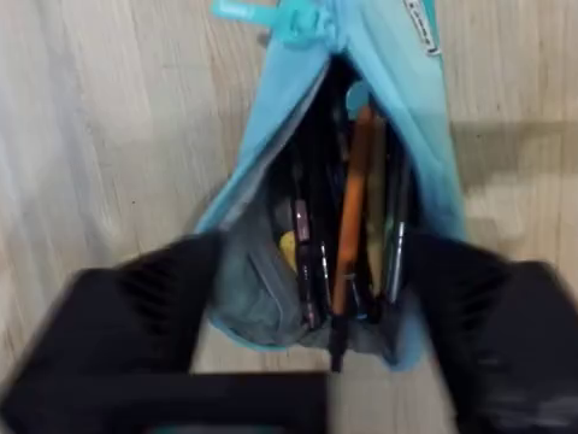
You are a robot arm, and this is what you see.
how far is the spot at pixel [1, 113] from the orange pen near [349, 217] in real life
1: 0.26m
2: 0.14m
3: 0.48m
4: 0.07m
1
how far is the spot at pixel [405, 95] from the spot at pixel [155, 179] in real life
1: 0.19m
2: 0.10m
1
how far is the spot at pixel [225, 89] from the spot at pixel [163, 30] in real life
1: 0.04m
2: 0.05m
2
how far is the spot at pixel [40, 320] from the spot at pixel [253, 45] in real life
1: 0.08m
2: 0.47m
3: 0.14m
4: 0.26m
4
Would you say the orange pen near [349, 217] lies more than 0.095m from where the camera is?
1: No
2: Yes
2
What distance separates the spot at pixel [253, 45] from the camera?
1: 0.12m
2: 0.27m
2
